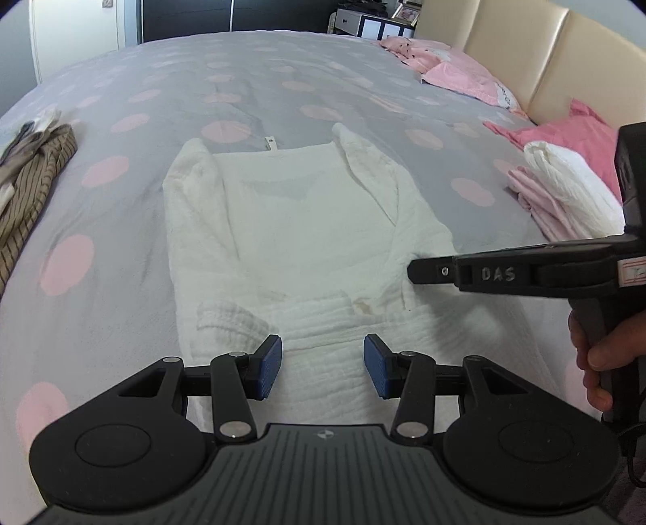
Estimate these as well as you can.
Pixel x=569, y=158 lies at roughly 35 centimeters from the camera.
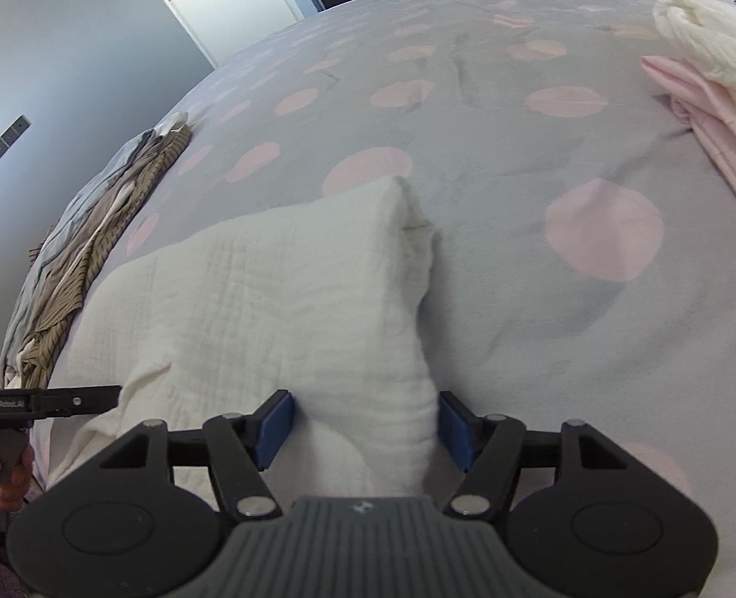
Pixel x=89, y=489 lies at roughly 5 centimeters from the camera.
